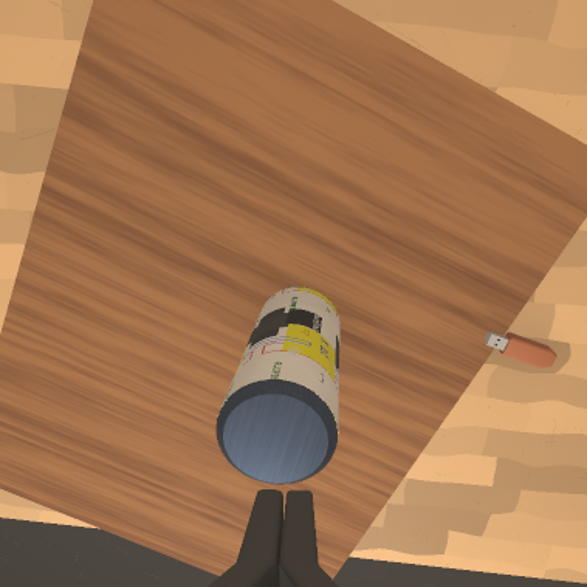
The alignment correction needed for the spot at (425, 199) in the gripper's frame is 3 inches right and 3 inches up.
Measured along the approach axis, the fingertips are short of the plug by 7 inches.
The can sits 9 inches from the camera.
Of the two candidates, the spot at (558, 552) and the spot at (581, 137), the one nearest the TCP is the spot at (581, 137).
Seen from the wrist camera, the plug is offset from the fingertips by 5 inches right.
